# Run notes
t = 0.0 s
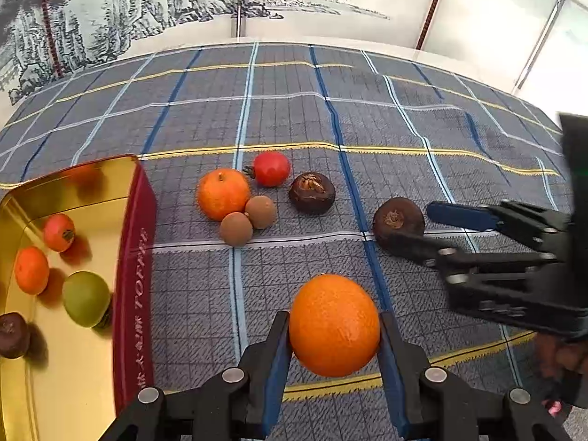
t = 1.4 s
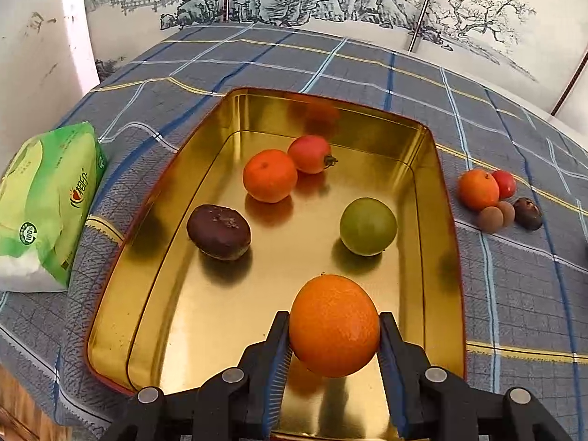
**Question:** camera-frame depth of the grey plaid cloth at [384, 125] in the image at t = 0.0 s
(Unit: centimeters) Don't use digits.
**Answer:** thirty-three centimetres

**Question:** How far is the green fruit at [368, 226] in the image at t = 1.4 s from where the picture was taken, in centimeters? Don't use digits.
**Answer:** eighteen centimetres

